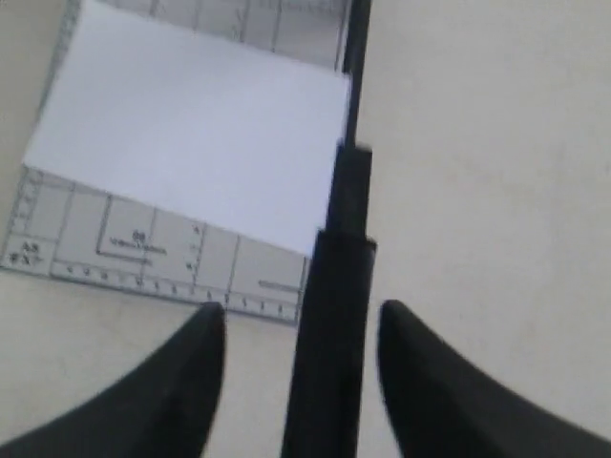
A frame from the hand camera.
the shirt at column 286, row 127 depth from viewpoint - not in frame
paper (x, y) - column 192, row 162
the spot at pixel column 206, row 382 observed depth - 0.101 meters
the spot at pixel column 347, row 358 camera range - 0.126 meters
